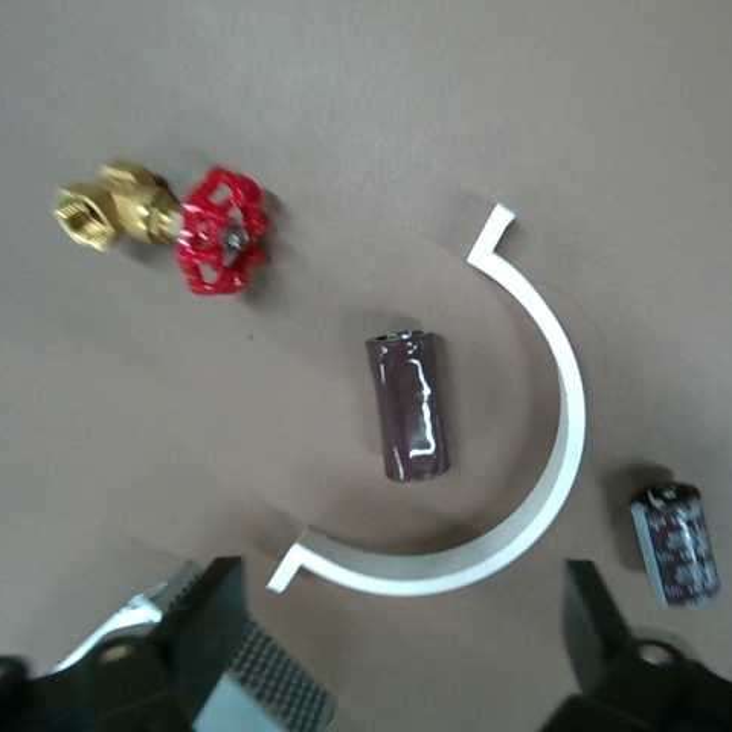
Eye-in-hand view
If the hand keeps moving straight where it points, how far until the fingertips are level with the white curved bracket? Round it.
10 centimetres.

how far to the dark brown electrolytic capacitor located at x=400, y=357 from gripper tips in each direction
Round it.
Left 1 centimetre, up 6 centimetres, forward 9 centimetres.

left or right for the white curved bracket
Right.

